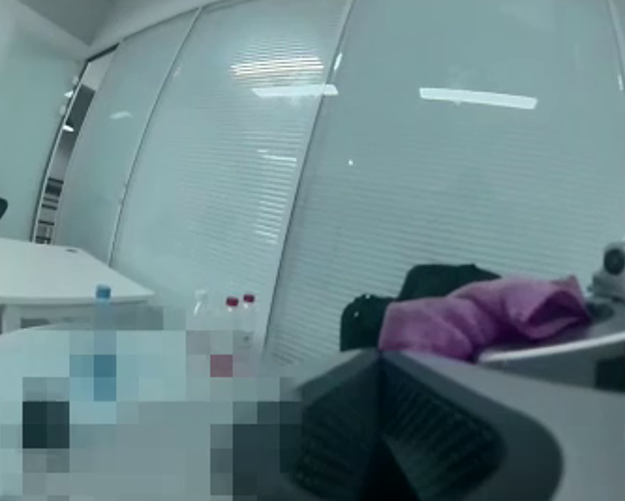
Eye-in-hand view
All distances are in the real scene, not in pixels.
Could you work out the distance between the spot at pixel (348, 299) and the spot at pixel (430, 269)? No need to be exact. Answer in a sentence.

The straight-line distance between the spot at pixel (348, 299) and the spot at pixel (430, 269) is 332 millimetres.

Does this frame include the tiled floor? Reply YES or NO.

NO

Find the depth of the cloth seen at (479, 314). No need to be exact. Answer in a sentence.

The cloth seen at (479, 314) appears at a camera distance of 134 millimetres.

